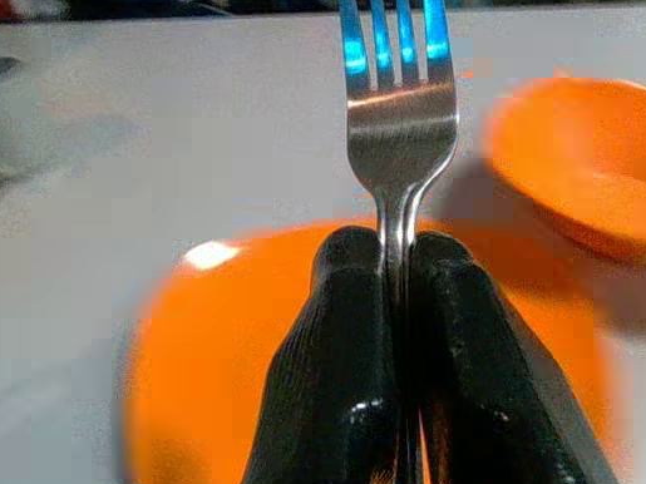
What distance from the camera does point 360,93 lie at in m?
0.114

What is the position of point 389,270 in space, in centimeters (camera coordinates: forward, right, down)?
(9.6, 1.3, 0.5)

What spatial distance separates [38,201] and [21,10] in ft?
2.087

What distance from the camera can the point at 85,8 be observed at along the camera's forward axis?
2.763 ft

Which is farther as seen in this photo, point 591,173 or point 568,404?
point 591,173

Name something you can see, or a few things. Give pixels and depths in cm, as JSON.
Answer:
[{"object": "fork", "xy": [402, 128], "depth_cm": 10.9}]

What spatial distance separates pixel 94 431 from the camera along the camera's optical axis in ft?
0.727

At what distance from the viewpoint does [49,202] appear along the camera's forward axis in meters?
0.364

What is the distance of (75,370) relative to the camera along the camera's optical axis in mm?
247

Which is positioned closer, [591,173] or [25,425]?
[25,425]

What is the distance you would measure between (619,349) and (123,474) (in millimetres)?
218

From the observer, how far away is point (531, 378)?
60 mm

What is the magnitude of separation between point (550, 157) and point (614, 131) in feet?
0.154

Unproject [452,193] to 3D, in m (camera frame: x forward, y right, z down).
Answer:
(0.323, 0.084, -0.031)

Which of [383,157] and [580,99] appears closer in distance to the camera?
[383,157]

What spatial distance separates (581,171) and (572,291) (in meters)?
0.116

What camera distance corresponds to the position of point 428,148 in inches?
4.19

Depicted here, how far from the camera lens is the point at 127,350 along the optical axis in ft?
0.827
